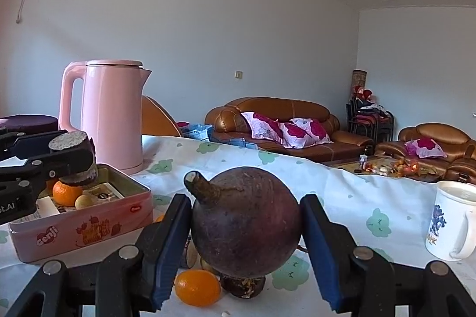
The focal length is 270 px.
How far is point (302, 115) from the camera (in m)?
3.42
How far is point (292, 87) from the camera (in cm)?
370.0
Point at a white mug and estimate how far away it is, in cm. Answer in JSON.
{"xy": [460, 207], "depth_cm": 25.2}
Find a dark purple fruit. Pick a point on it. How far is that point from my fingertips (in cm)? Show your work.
Where the fingertips would meet: pixel (245, 204), depth ≈ 12.9 cm
Dark purple fruit: pixel (246, 217), depth ≈ 9.3 cm
Forward = object depth − fingertip depth = 9.3 − 12.9 = -3.6 cm
Right of the fingertips ≈ 0.0 cm
Down from the fingertips ≈ -0.5 cm
Total distance = √(forward² + right² + down²) = √((-3.6)² + 0.0² + (-0.5)²) = 3.6 cm
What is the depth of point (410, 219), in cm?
36.8
